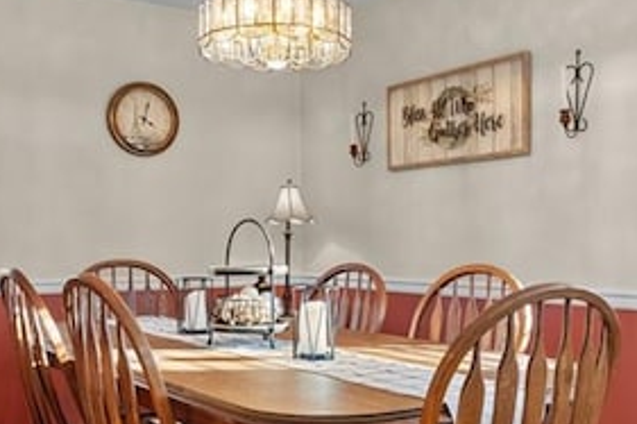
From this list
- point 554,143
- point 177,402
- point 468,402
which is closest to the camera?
point 468,402

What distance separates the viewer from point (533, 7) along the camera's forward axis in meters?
3.52

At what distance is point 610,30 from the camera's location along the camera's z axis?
10.5ft

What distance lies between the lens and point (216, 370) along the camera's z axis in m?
2.16

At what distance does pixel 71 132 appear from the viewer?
4.24 m

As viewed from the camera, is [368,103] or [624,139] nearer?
[624,139]

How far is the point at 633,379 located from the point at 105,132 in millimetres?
2844

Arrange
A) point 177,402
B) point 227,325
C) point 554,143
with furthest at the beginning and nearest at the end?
point 554,143 → point 227,325 → point 177,402

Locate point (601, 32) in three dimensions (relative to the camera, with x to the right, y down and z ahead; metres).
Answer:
(1.12, -0.70, 3.23)

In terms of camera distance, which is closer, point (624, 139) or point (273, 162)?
point (624, 139)

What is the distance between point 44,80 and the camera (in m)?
4.17

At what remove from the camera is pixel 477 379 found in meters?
1.49

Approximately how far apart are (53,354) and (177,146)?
2.30 meters

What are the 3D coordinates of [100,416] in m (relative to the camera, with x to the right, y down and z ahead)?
(-0.49, 0.46, 1.85)

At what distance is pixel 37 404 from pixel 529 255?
2.07 metres

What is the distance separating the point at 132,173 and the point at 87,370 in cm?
264

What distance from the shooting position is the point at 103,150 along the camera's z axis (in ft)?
14.2

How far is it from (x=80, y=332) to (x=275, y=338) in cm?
99

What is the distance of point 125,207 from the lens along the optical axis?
4386 millimetres

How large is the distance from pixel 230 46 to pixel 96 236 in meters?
2.03

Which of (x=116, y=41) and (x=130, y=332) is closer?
(x=130, y=332)

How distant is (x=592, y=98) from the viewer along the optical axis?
128 inches

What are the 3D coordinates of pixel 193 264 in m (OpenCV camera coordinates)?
(-0.70, 0.30, 4.59)
